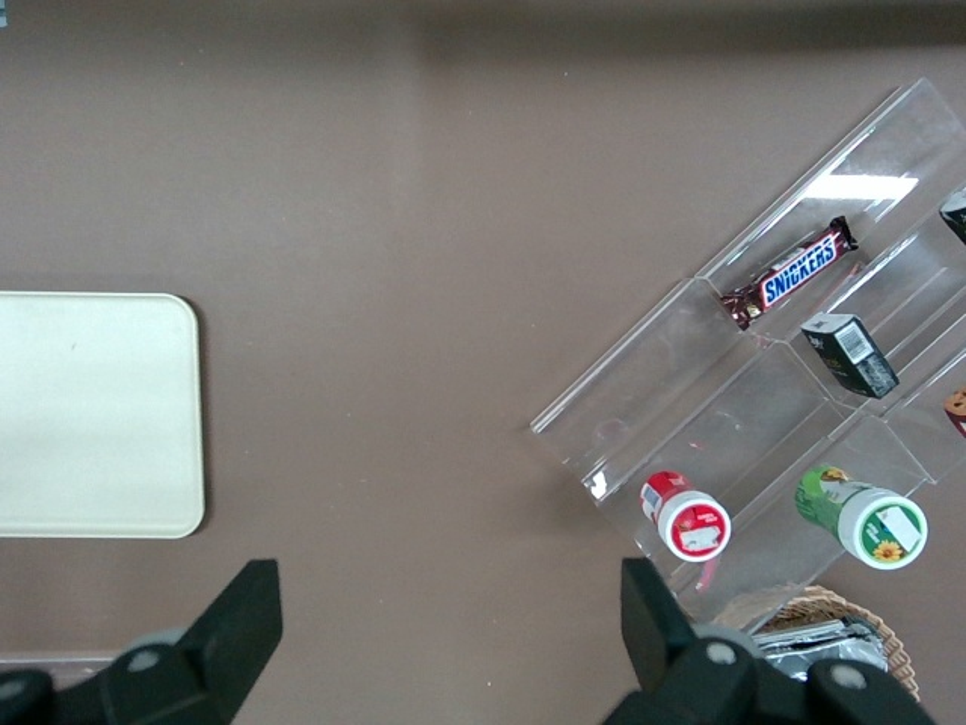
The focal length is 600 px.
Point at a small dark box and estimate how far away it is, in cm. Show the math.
Location: (849, 355)
Edges: (823, 313), (879, 397)
Span in the image = √((879 − 823)² + (397 − 313)²) = 101 px
Actual span ≈ 7.9 cm
Depth = focal length × actual span / span in the image = 600 × 7.9 / 101 = 46.9 cm
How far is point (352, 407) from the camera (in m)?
0.62
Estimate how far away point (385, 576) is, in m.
0.64
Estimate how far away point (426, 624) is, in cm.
64.3
